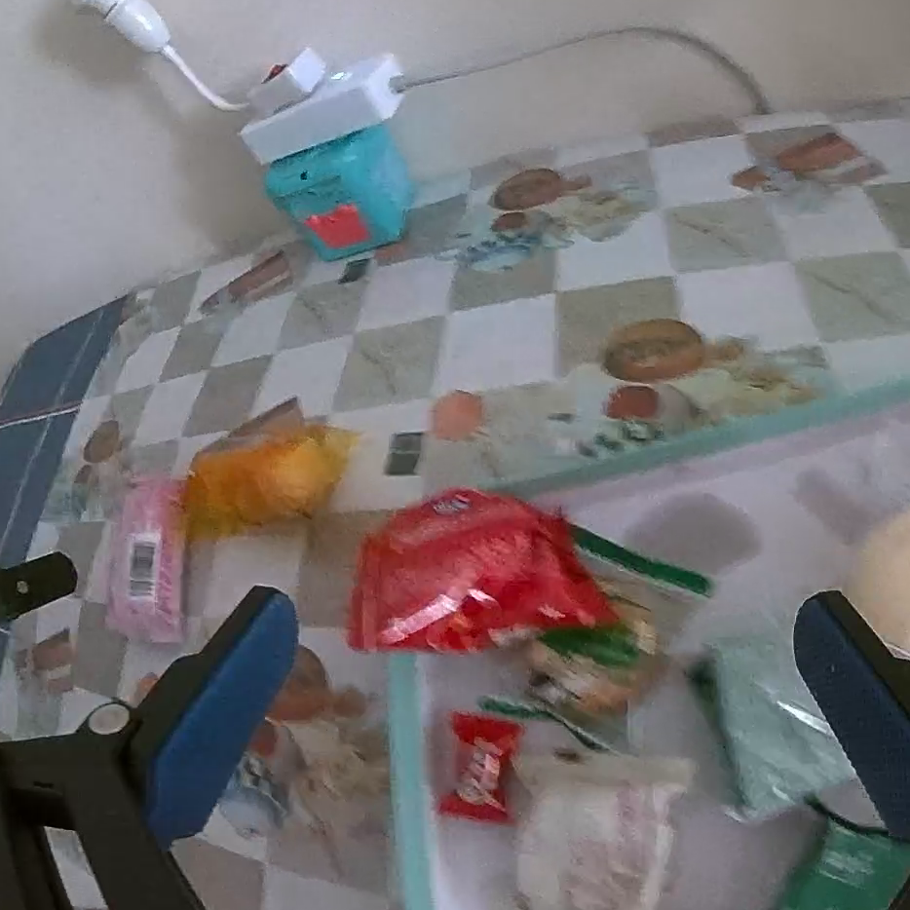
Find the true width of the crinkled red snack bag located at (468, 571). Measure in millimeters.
79 mm wide.

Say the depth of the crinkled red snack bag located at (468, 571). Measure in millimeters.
I'd estimate 191 mm.

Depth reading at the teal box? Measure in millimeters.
About 359 mm.

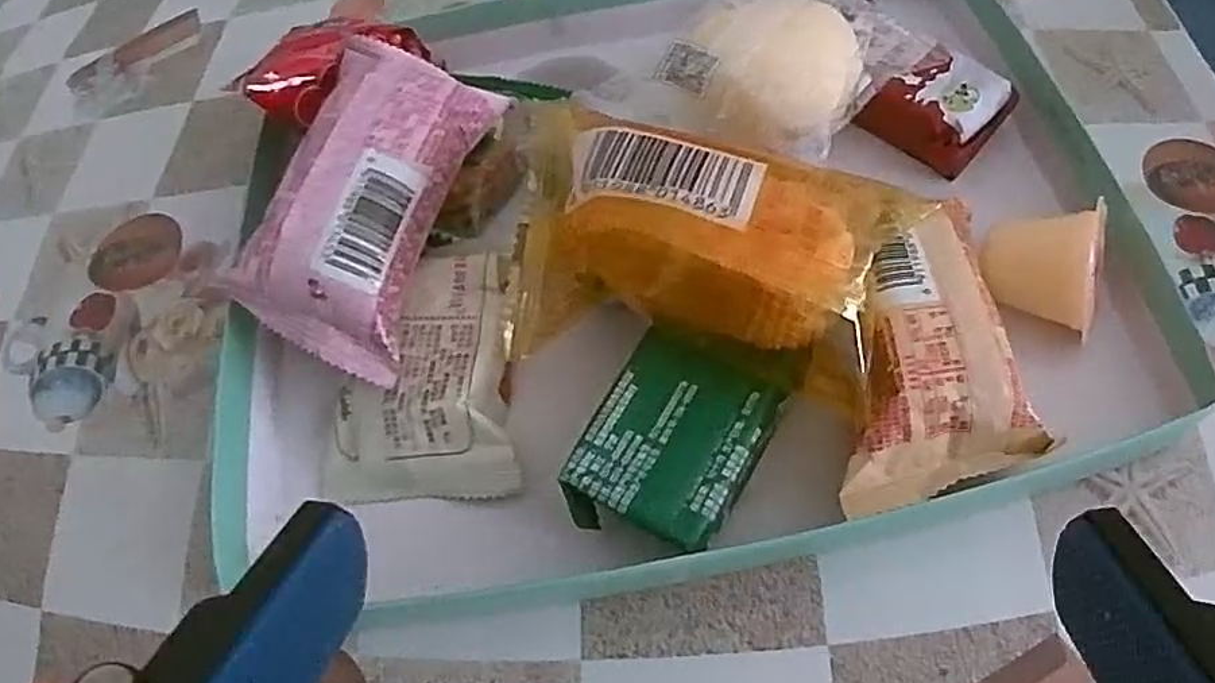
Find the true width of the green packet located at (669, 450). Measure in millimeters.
43 mm wide.

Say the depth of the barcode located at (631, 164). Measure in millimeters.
I'd estimate 204 mm.

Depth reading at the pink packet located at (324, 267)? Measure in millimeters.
About 213 mm.

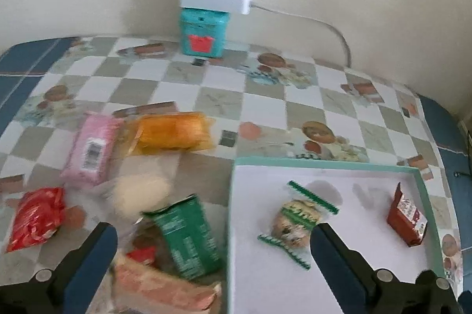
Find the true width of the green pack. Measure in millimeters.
39 mm wide.

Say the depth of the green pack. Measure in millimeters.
I'd estimate 199 mm.

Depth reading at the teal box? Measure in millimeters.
About 344 mm.

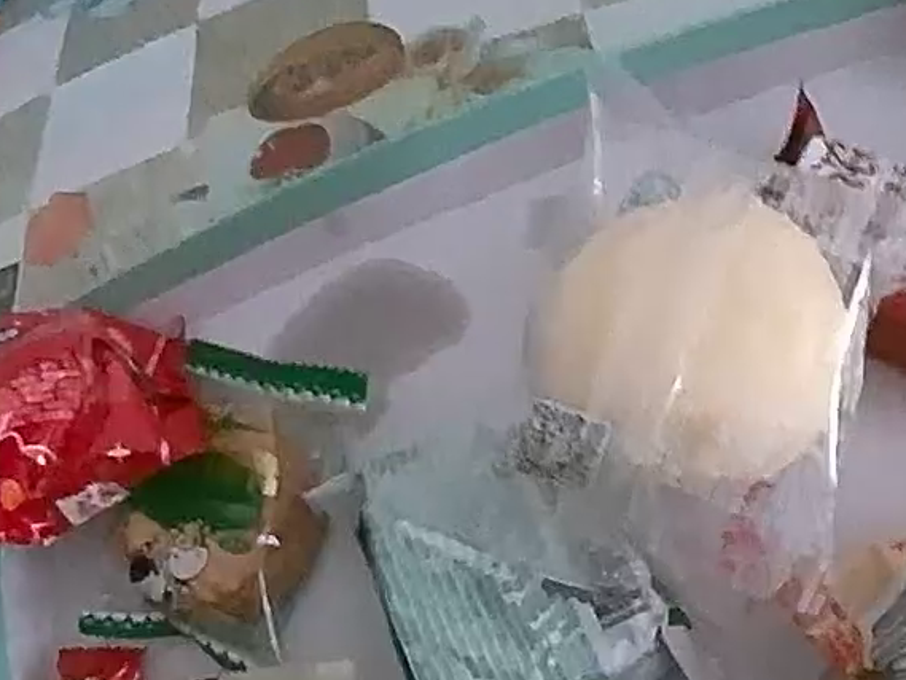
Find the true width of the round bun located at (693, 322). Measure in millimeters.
53 mm wide.

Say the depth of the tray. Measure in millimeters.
I'd estimate 250 mm.

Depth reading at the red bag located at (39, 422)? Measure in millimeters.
About 199 mm.

